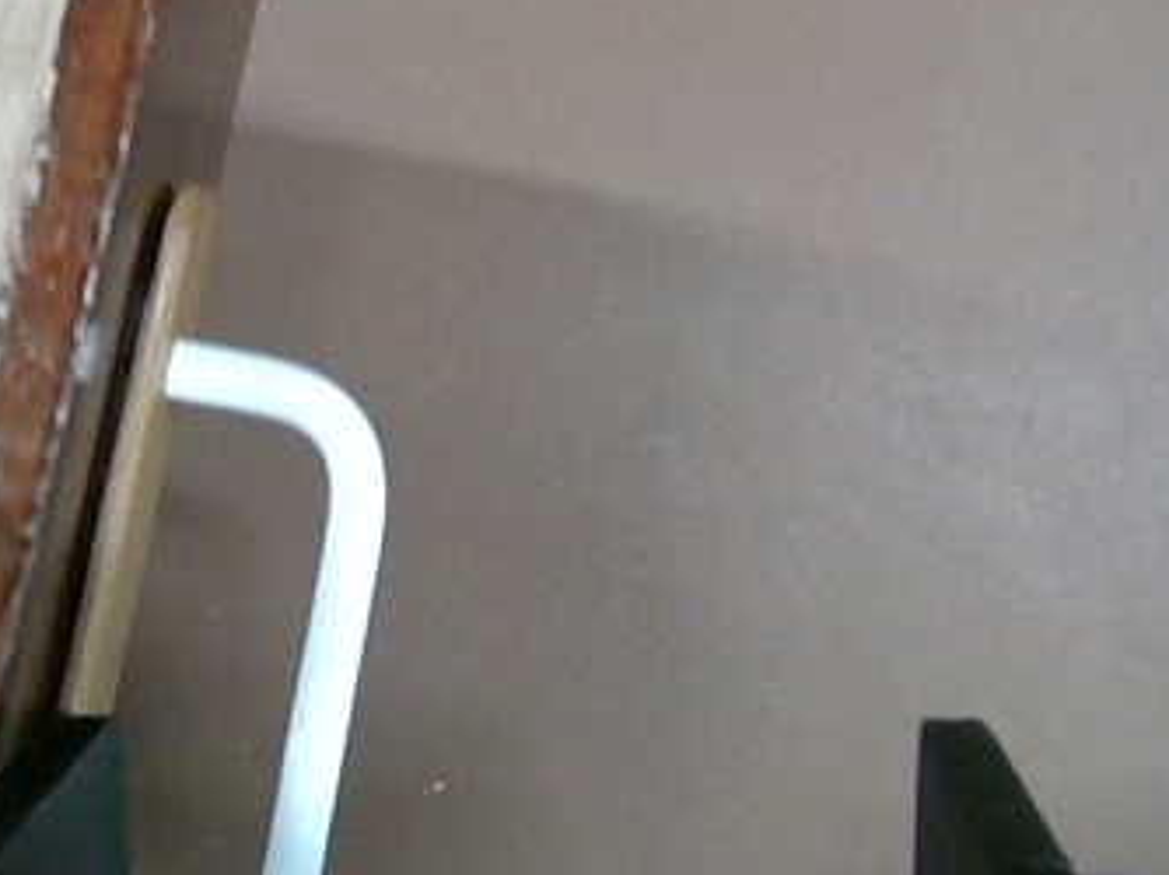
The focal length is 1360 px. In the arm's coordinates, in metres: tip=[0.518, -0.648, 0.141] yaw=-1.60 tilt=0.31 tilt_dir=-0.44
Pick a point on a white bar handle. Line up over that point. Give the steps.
White bar handle: pixel (313, 750)
Spot straight below the gripper: (480, 677)
Offset right in the picture ≈ -0.025 m
Offset up in the picture ≈ 0.004 m
Picture right, in the arm's axes = (cos(yaw), sin(yaw)) = (cos(-1.60), sin(-1.60)) = (-0.029, -1.000)
Picture up, in the arm's axes = (-sin(yaw), cos(yaw)) = (1.000, -0.029)
Move = offset right · picture right + offset up · picture up = -0.025 · (-0.029, -1.000) + 0.004 · (1.000, -0.029) = (0.005, 0.025) m
New position = tip + move = (0.518, -0.648) + (0.005, 0.025) = (0.523, -0.623) m
Length of the move = √(0.005² + 0.025²) = 0.025 m
Already lined up (within 0.02 m)? 0.025 ≥ 0.02, so no
